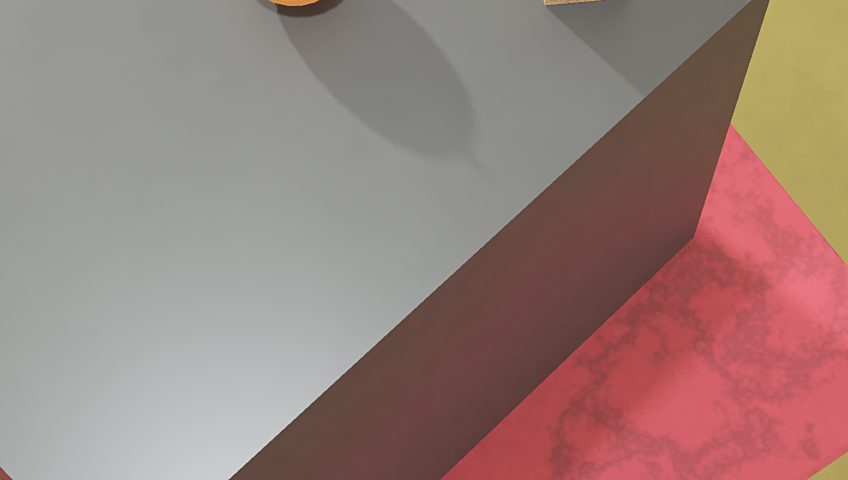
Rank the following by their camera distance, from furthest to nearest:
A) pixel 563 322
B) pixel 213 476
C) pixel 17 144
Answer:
pixel 563 322 > pixel 17 144 > pixel 213 476

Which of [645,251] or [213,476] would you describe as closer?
[213,476]

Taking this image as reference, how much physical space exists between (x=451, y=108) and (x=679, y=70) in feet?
0.431

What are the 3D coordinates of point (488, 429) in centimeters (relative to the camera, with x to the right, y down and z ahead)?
(4.5, 13.2, 140.6)

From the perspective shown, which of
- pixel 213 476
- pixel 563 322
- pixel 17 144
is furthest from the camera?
pixel 563 322

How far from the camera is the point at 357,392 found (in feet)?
3.574

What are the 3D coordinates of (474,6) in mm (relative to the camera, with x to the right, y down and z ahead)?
(28, -132, 1135)

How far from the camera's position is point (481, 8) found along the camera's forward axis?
1.134 metres

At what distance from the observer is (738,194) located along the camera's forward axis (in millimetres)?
1493

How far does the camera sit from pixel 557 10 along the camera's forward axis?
113.4 centimetres

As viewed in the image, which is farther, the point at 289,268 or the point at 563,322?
the point at 563,322

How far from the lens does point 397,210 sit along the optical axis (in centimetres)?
108.3

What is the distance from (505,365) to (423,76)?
264 millimetres

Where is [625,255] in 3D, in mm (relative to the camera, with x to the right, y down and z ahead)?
(135, 10, 1350)

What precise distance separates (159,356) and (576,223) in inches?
10.96

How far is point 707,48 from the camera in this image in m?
1.139

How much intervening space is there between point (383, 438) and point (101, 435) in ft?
0.730

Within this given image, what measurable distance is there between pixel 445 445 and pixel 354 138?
311mm

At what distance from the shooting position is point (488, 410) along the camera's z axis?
1364 mm

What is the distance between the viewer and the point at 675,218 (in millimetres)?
1387

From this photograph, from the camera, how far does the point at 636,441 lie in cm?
141.4

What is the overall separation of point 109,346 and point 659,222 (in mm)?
451
